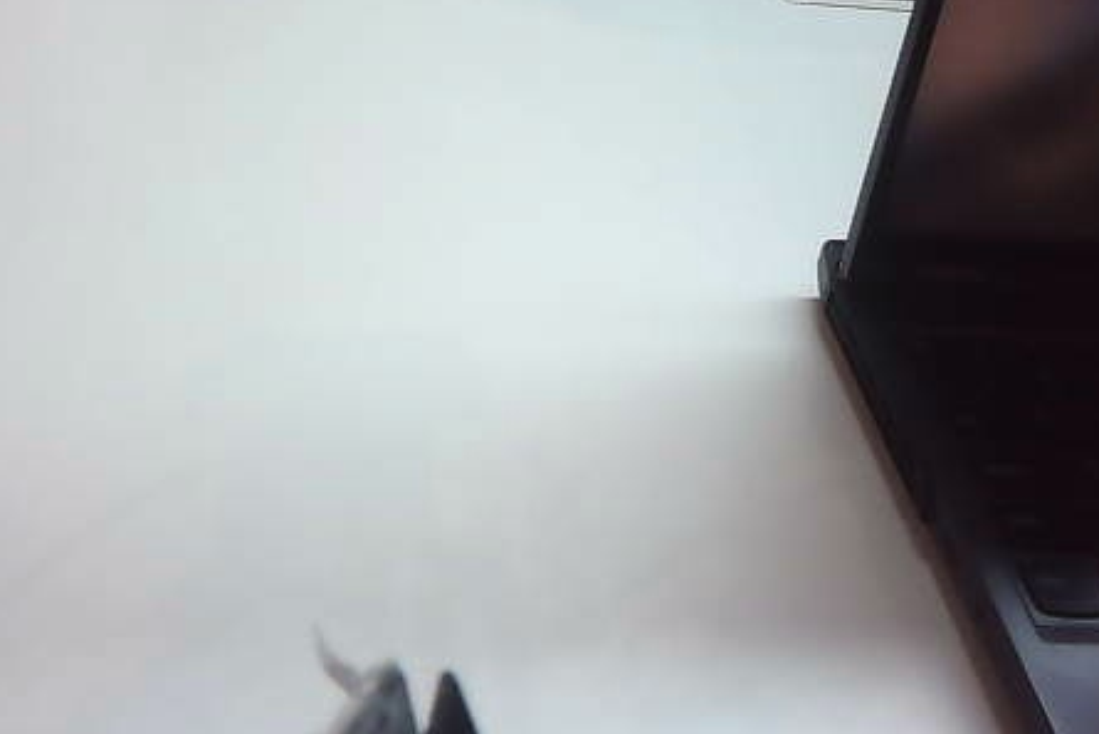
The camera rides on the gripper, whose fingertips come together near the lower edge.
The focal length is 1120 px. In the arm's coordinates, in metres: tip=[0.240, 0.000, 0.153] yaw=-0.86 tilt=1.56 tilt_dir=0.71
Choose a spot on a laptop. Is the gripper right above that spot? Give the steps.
Laptop: pixel (1058, 280)
Going straight down, the gripper lands: below the picture
Error right in the picture ≈ 0.187 m
Error up in the picture ≈ 0.255 m
Picture right, in the arm's axes = (cos(yaw), sin(yaw)) = (cos(-0.86), sin(-0.86)) = (0.652, -0.758)
Picture up, in the arm's axes = (-sin(yaw), cos(yaw)) = (0.758, 0.652)
Move = error right × picture right + error up × picture up = 0.187 × (0.652, -0.758) + 0.255 × (0.758, 0.652) = (0.315, 0.025) m
Goal = tip + move = (0.240, 0.000) + (0.315, 0.025) = (0.555, 0.025) m
Length of the move = √(0.315² + 0.025²) = 0.316 m
Lined up (within 0.02 m)? 0.316 ≥ 0.02, so no
